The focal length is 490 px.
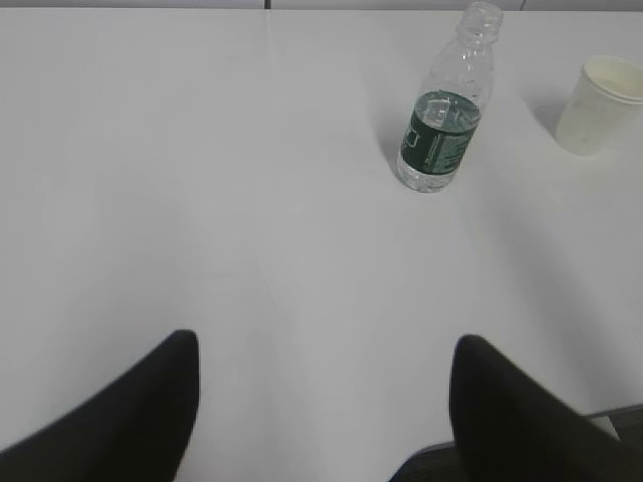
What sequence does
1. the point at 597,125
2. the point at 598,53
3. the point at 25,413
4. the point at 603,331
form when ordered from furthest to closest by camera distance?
the point at 598,53
the point at 597,125
the point at 603,331
the point at 25,413

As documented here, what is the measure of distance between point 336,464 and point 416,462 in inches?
2.08

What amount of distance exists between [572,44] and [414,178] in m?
0.402

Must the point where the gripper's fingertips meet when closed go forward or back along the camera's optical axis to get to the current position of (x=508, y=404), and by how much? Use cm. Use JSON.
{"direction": "back", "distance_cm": 2.9}

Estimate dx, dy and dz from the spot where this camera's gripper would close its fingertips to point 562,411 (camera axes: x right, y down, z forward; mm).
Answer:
(39, -3, -33)

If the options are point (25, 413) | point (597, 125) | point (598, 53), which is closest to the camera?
point (25, 413)

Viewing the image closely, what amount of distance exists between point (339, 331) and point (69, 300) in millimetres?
204

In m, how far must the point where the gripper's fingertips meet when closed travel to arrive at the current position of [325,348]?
0.255

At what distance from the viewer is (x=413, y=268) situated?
42.2cm

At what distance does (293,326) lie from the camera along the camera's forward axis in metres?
0.377

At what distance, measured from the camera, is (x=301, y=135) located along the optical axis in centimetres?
51.9

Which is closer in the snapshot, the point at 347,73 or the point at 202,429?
the point at 202,429

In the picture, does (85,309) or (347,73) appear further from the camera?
(347,73)

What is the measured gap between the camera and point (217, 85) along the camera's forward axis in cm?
55.8

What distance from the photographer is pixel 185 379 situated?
10.6cm

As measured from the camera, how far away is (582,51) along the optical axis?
68.3cm

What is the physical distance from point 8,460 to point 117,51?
1.964 ft

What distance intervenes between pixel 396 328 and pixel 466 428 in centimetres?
27.7

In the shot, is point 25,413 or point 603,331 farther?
point 603,331

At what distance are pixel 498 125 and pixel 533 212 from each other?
0.130m

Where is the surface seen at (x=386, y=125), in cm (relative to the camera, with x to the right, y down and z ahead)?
(7.1, -10.9, 54.1)

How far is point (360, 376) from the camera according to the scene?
357 millimetres

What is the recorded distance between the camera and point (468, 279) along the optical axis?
420 mm

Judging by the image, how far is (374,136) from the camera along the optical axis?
20.79 inches

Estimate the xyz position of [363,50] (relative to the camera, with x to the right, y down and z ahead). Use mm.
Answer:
(53, -222, 633)

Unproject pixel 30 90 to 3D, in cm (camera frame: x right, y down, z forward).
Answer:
(-30.4, -14.0, 52.2)

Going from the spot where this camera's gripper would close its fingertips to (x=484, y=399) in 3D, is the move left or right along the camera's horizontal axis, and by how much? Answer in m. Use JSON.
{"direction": "right", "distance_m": 0.031}
